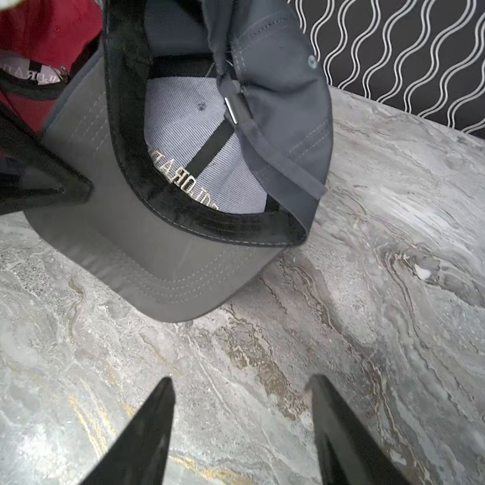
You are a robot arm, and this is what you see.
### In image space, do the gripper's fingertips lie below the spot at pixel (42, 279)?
Yes

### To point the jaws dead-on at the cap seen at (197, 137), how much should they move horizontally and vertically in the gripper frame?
47 mm left and 53 mm up

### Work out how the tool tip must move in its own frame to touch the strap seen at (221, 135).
25 mm left, 54 mm up and 200 mm forward

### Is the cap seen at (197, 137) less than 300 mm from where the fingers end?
Yes

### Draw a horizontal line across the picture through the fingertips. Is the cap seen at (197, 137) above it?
Yes

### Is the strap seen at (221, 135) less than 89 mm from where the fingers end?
No

